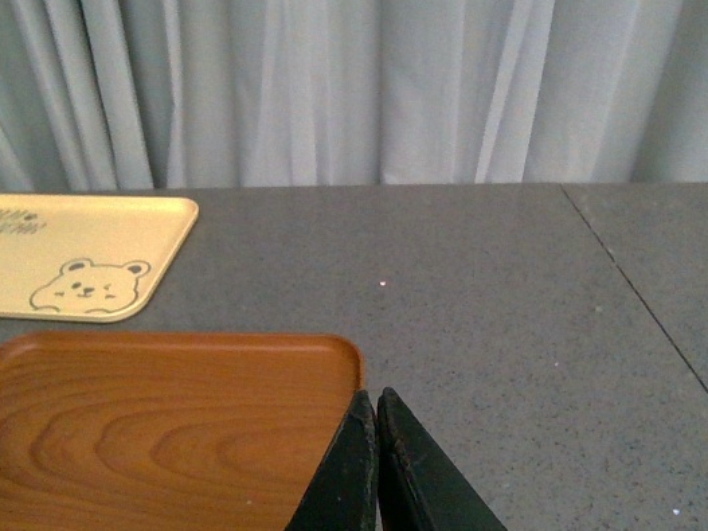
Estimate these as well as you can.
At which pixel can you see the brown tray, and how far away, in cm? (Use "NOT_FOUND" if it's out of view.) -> 130,455, 35.4 cm
